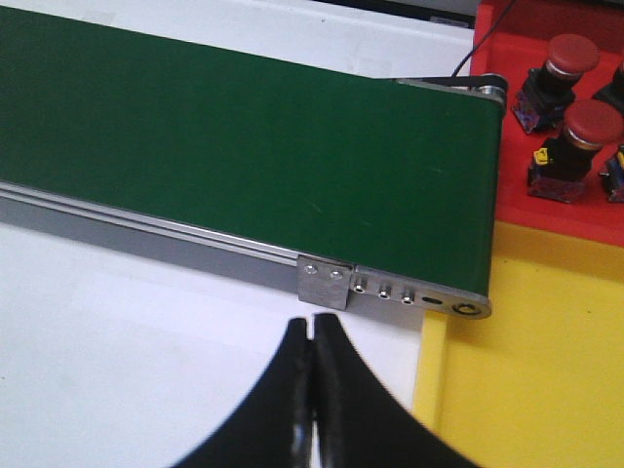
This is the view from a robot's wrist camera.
Operator: How far off is point x=387, y=188 from whoever took this picture?
Robot: 12.0 in
Operator: Would you say point x=210, y=426 or point x=292, y=72 is farther from the camera?
Robot: point x=292, y=72
Operator: distance camera point x=310, y=181
Robot: 12.1 in
